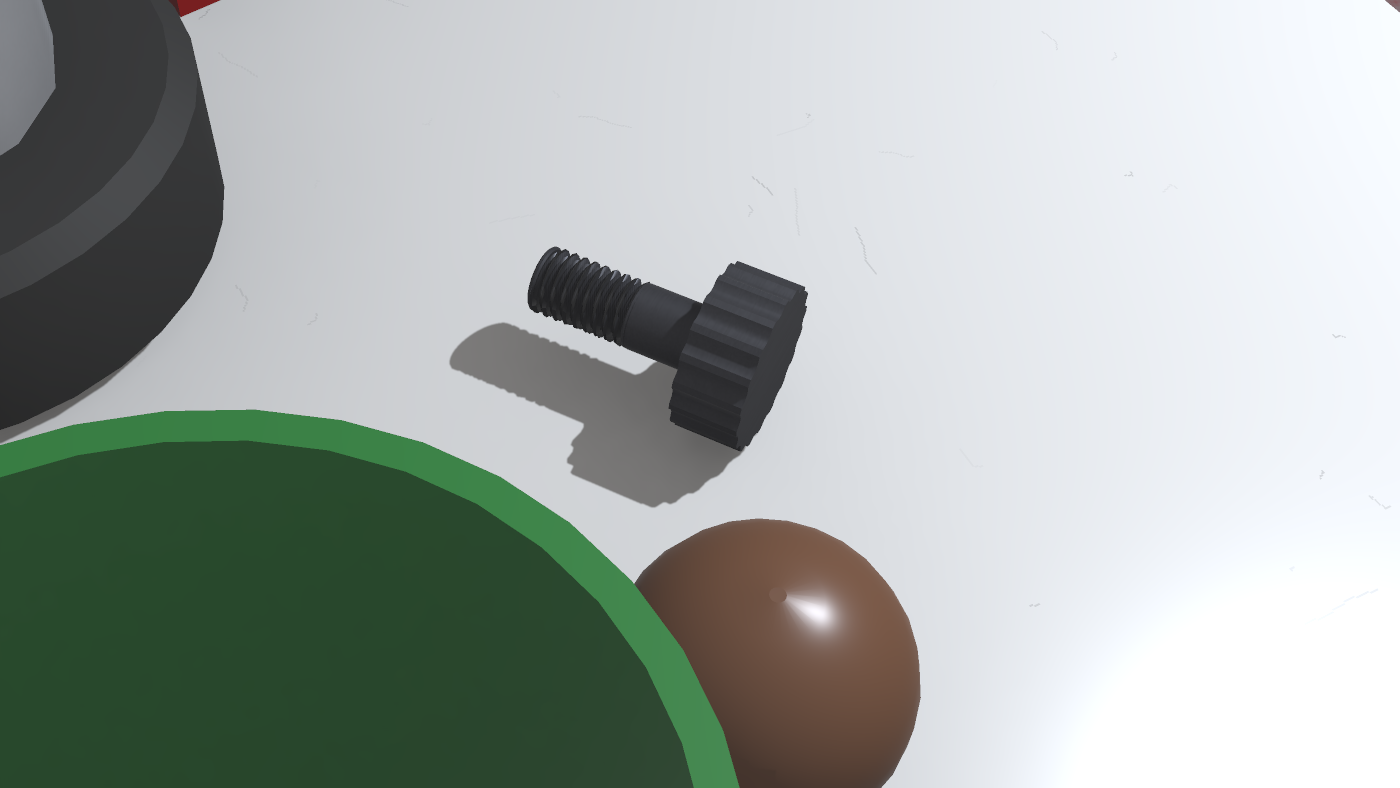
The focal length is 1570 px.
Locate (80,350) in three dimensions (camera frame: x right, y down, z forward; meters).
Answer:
(-0.099, -0.007, 0.250)

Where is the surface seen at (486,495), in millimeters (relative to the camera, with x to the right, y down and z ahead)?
(-16, 8, 118)

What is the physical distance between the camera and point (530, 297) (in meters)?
0.261

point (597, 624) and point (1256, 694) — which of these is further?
point (1256, 694)

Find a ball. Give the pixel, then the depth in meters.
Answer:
[792,651], 0.192 meters

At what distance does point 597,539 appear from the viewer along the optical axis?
0.250 m

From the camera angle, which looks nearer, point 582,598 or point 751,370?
point 582,598

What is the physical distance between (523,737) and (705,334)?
117 mm

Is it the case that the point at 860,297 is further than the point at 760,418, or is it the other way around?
the point at 860,297

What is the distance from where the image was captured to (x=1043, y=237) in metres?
0.300

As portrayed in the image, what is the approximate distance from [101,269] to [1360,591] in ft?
0.677

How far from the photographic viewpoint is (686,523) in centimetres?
25.3

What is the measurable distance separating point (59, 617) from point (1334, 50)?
0.300m

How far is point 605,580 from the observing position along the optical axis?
114 millimetres

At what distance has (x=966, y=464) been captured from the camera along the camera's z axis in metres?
0.264

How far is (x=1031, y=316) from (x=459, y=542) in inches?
7.26

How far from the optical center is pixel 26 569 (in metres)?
0.123

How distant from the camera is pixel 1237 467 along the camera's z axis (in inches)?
10.55
